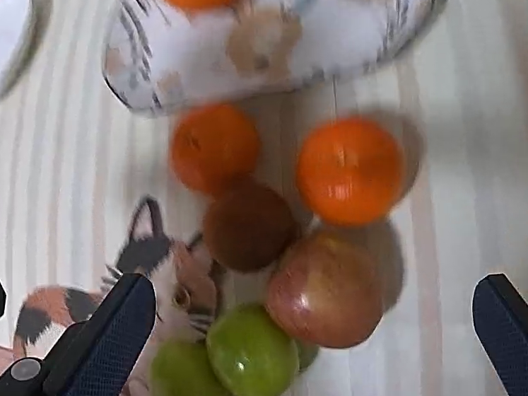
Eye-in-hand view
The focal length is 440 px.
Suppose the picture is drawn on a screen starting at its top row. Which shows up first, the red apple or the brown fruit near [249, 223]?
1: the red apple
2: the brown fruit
2
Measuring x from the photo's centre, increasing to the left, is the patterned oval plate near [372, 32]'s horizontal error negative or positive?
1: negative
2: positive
1
